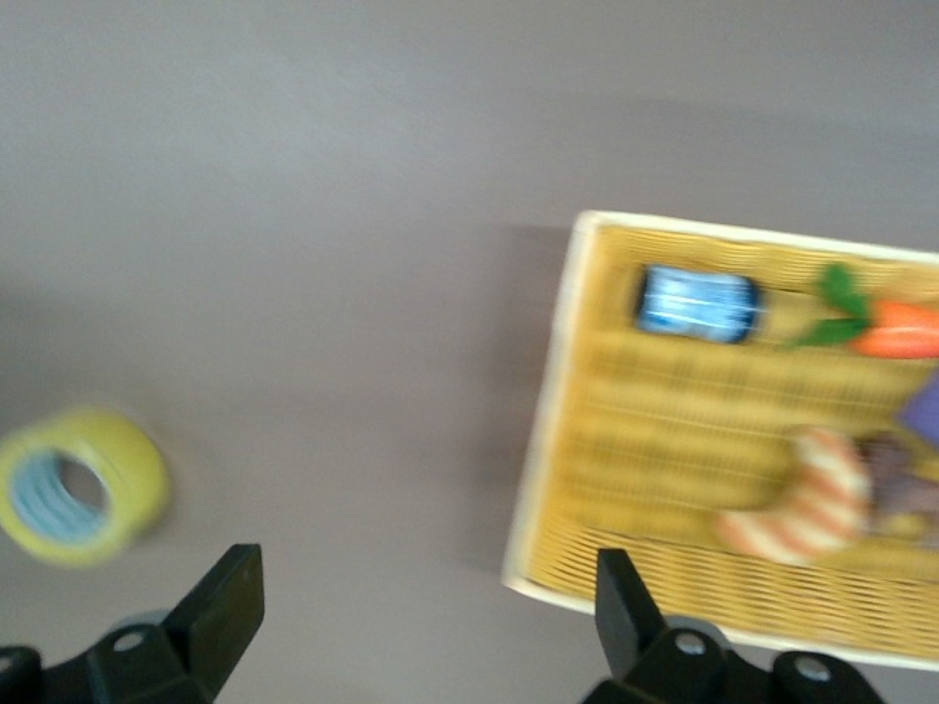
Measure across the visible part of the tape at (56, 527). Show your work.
Real span ~ 12.7 cm
Edges: (84, 408), (84, 565)
Apparent span = 565 - 408 = 157 px
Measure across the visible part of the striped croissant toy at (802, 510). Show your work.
Real span ~ 10.6 cm
Edges: (760, 557), (856, 452)
Apparent span = sqrt((856 - 760)**2 + (557 - 452)**2) = 142 px
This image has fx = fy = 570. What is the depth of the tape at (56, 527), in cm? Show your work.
Distance from the camera = focal length * real span / apparent span = 570 * 12.7 / 157 = 46.1 cm
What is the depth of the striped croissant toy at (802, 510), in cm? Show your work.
Distance from the camera = focal length * real span / apparent span = 570 * 10.6 / 142 = 42.5 cm
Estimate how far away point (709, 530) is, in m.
0.463
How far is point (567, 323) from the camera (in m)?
0.371
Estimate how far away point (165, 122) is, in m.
0.421
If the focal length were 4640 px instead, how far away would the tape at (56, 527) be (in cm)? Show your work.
Distance from the camera = focal length * real span / apparent span = 4640 * 12.7 / 157 = 375.3 cm
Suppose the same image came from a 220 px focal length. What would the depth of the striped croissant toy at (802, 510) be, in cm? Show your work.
Distance from the camera = focal length * real span / apparent span = 220 * 10.6 / 142 = 16.4 cm
